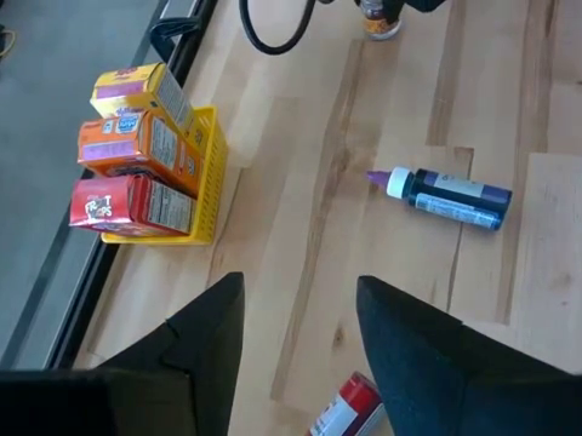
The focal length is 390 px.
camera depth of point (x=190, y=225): 0.375 metres
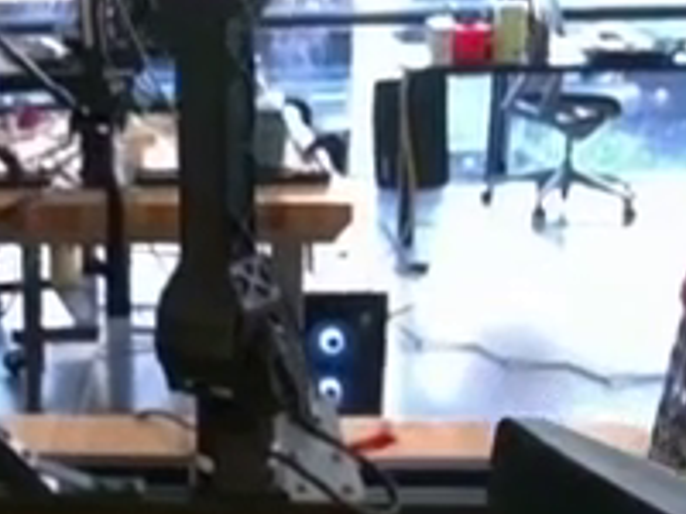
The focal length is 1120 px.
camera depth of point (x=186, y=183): 0.702 metres
